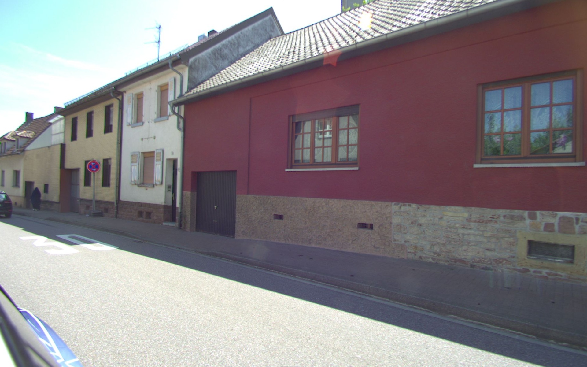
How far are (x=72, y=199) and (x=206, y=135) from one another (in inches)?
591

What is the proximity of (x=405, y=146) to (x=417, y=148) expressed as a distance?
274 millimetres

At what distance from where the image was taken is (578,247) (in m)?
4.76

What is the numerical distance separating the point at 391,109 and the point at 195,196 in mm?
7608

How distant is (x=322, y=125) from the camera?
828 cm

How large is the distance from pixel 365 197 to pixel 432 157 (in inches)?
64.6

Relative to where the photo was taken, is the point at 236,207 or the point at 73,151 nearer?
the point at 236,207

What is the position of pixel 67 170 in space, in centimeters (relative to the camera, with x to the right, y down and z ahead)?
(-1457, -75, 2005)

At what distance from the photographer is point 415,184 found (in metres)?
6.24

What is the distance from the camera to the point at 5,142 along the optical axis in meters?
28.0

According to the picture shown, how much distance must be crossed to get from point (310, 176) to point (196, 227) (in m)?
5.36

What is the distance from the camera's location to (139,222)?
44.0ft

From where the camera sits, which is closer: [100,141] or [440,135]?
[440,135]

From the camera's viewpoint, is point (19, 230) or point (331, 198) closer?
point (331, 198)

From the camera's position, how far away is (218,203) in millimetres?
10471

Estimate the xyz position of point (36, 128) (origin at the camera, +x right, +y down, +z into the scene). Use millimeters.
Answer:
(-24262, -5030, 29296)

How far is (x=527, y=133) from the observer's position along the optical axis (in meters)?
5.51

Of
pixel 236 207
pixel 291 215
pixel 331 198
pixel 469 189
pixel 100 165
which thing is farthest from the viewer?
pixel 100 165

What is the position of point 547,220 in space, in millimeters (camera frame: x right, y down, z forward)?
(4167, 601, 4925)

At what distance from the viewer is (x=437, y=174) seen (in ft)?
19.6

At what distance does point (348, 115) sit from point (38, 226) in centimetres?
1436

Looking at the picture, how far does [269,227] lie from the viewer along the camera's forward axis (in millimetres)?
8698

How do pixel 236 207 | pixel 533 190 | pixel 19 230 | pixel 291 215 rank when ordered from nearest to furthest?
pixel 533 190, pixel 291 215, pixel 236 207, pixel 19 230
